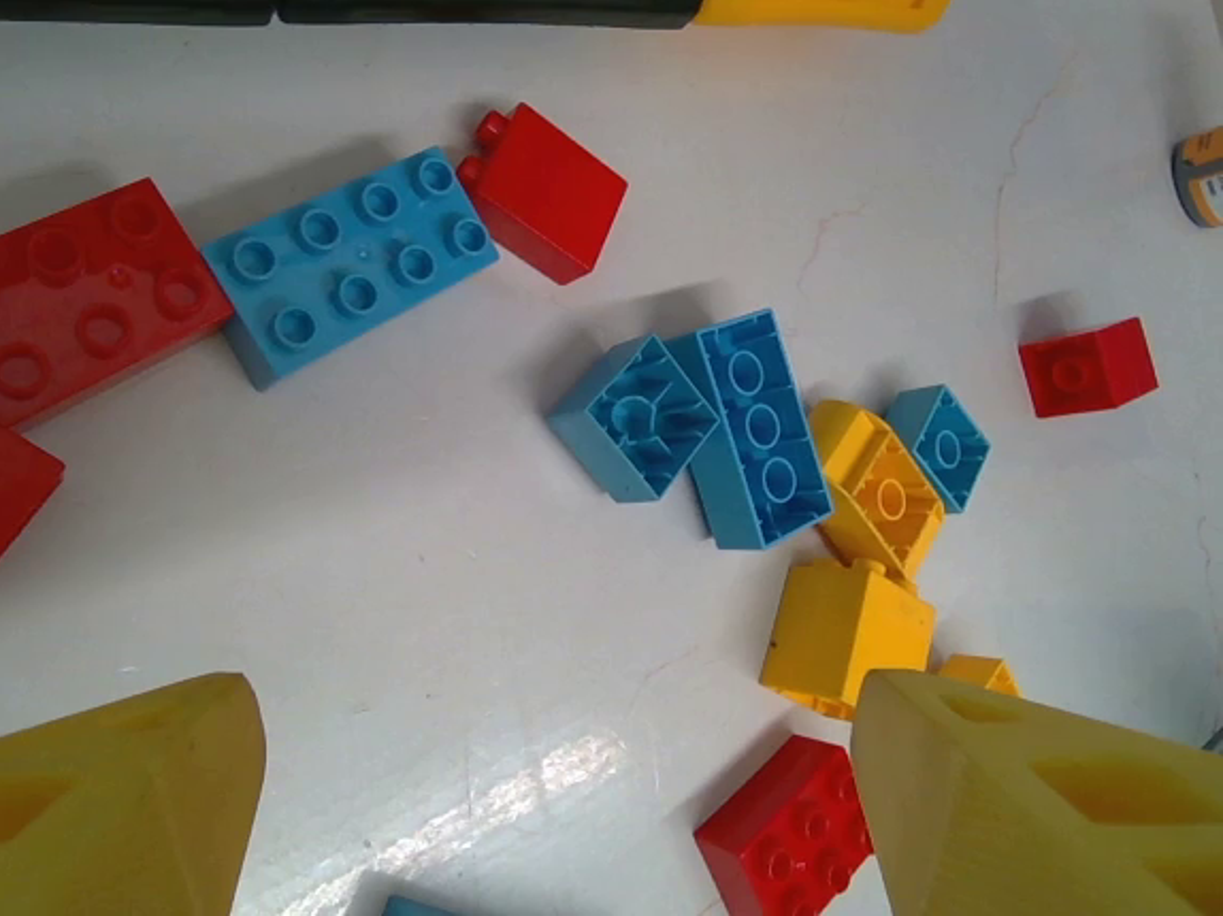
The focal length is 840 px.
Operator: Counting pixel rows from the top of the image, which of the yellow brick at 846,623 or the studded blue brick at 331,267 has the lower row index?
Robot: the studded blue brick
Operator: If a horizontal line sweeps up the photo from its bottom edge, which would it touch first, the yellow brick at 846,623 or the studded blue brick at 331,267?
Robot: the yellow brick
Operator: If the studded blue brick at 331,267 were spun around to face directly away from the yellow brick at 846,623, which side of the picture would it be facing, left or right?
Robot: left
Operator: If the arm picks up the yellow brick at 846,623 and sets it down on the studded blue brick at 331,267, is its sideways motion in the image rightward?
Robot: no
